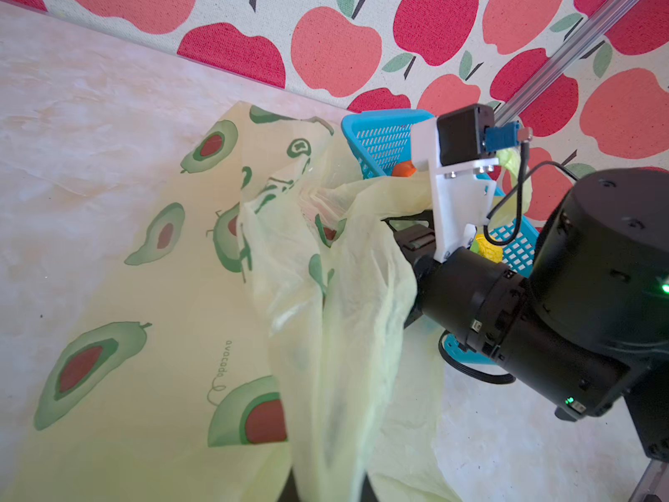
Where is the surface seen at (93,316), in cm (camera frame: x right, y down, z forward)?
(-18.2, 4.6, 20.9)

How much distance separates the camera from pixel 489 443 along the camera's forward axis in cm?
33.8

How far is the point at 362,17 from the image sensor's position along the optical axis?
1.598 ft

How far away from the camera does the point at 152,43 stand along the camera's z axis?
0.418 meters

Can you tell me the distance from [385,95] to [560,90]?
1.459 feet

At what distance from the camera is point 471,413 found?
34.7 centimetres

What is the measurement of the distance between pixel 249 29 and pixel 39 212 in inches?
15.42

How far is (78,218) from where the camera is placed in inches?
9.46

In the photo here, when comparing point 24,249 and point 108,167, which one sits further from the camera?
point 108,167

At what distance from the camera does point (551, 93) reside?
2.327ft

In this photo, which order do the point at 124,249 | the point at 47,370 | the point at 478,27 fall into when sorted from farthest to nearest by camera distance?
the point at 478,27, the point at 124,249, the point at 47,370

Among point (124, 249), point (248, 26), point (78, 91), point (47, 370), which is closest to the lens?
point (47, 370)

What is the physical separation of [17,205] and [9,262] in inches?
1.98

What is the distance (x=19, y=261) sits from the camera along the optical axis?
206 mm

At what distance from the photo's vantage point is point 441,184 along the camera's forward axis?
17.3 cm

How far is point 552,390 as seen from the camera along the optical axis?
15.0 cm

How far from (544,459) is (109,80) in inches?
27.54

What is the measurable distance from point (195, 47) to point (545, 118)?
0.811m

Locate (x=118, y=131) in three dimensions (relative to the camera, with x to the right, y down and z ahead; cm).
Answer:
(-23.7, -12.2, 30.1)

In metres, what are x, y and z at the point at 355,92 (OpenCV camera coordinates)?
(0.044, -0.321, 0.602)

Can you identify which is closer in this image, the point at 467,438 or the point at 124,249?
the point at 124,249

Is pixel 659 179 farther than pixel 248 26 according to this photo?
No

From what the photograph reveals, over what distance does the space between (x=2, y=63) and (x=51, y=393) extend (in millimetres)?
321
